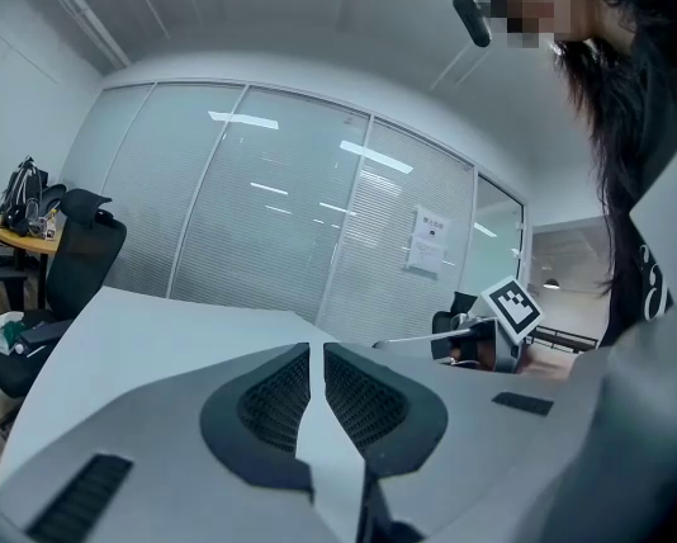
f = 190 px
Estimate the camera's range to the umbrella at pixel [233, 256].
No umbrella in view, so I can't say.
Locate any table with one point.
[148, 321]
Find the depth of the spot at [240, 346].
The camera is separated from the spot at [240, 346] by 562 mm.
